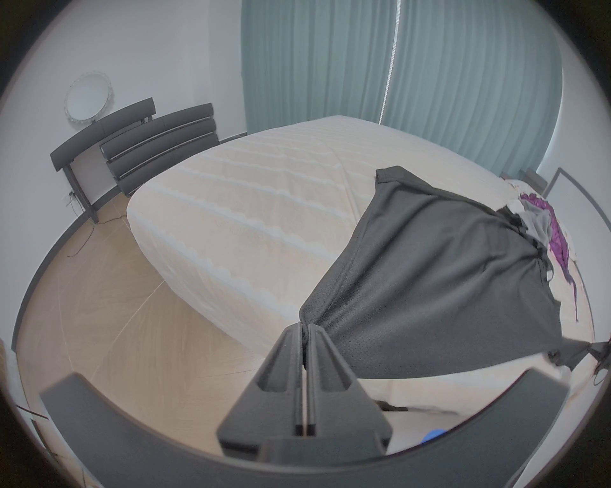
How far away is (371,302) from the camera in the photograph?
12.8 centimetres

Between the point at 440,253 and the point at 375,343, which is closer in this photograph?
the point at 375,343

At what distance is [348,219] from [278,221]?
0.096 metres

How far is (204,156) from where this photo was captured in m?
0.364

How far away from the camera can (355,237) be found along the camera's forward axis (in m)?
0.188

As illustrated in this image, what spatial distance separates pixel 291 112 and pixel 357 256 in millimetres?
2009

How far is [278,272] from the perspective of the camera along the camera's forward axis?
17.0 cm

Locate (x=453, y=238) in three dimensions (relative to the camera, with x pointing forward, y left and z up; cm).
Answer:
(19.1, -21.8, 0.8)

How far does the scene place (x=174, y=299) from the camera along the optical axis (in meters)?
0.535

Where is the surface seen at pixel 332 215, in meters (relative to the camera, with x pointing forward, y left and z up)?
(0.227, -0.038, 0.039)

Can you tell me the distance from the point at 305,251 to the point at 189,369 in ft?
1.915

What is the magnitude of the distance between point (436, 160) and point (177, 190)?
875 mm

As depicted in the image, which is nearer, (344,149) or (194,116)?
(344,149)

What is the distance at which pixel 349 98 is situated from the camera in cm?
119.3

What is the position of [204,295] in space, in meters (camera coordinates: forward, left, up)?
(0.210, 0.145, -0.074)

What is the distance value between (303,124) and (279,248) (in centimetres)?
80.4

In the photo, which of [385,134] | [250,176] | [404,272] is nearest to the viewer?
[404,272]

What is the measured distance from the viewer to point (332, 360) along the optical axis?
0.062 meters

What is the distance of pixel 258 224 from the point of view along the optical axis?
20.9 centimetres

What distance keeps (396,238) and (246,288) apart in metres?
0.180

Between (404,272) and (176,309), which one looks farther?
(176,309)

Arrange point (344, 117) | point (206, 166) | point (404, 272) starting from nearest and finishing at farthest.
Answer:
1. point (404, 272)
2. point (206, 166)
3. point (344, 117)

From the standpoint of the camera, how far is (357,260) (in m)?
0.156
